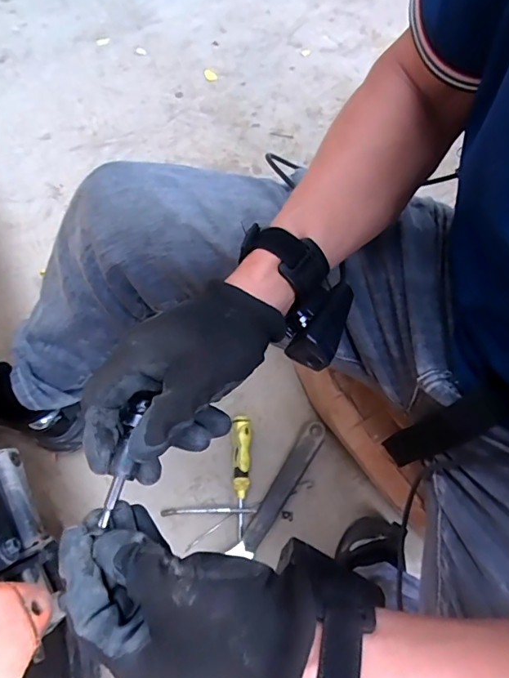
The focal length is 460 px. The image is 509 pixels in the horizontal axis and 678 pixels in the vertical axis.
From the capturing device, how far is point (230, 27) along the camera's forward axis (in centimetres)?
118.2

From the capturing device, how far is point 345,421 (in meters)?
0.587

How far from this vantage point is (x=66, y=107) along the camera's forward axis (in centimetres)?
107.3

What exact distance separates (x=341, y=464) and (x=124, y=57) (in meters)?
1.080

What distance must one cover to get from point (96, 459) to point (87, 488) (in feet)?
1.635

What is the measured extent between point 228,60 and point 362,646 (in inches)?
48.89

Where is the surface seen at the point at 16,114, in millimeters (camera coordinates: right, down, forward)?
(-553, -521, 1087)

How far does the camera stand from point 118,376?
0.897 ft

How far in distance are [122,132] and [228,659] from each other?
41.86 inches

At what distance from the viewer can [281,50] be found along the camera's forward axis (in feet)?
3.760

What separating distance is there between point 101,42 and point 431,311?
119.1 centimetres

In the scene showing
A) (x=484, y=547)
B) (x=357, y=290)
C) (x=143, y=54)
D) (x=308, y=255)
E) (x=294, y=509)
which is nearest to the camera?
(x=308, y=255)

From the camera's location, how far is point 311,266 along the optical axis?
306mm

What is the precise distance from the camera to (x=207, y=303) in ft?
0.923

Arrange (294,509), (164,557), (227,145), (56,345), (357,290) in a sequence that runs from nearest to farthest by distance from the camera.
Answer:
(164,557)
(357,290)
(56,345)
(294,509)
(227,145)

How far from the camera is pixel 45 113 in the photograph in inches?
42.27

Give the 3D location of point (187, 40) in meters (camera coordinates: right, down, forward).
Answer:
(-0.167, -0.746, 1.165)

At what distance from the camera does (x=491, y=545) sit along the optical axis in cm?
33.4

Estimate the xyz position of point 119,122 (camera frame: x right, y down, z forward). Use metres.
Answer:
(-0.304, -0.490, 1.051)

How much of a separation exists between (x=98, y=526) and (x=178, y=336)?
0.124 metres

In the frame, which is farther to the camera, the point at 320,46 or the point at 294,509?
the point at 320,46

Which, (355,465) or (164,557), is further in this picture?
(355,465)

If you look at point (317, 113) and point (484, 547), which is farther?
point (317, 113)
